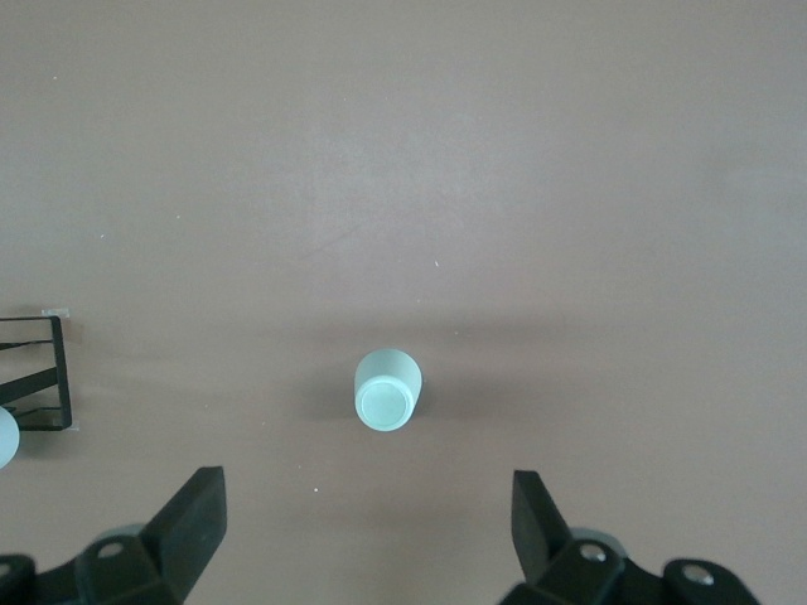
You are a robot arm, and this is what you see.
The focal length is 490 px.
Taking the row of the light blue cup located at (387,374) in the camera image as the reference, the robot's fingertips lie below it.
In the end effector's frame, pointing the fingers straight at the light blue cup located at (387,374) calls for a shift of 0.4 cm to the left and 4.2 cm down.
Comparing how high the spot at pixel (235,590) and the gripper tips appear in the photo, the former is lower.
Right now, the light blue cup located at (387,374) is 30.0 cm from the gripper tips.
